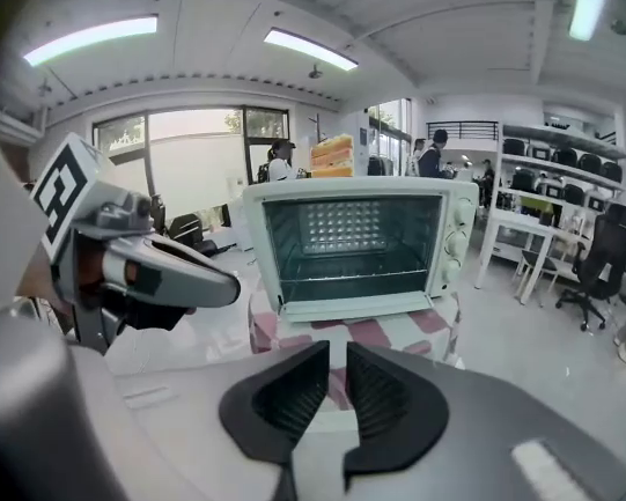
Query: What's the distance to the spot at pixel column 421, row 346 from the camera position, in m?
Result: 0.246 m
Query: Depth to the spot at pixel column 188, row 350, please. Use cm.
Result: 119.7 cm
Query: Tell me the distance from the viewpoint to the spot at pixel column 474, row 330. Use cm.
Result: 89.8 cm
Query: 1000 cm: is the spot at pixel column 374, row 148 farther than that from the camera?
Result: no
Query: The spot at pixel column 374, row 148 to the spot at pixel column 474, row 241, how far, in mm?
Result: 3535 mm
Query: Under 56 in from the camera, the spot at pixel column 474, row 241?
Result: no
